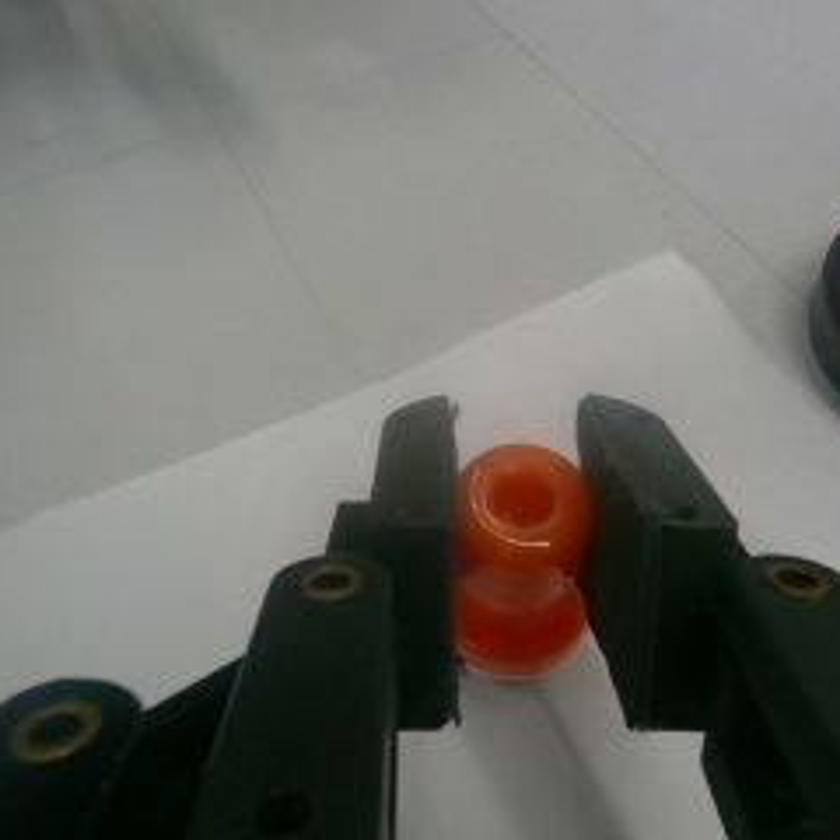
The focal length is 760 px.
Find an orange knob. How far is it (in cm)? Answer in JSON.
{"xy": [519, 488], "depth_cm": 8.8}
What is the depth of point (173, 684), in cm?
12.1
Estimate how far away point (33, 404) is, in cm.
15.7
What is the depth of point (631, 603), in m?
0.074
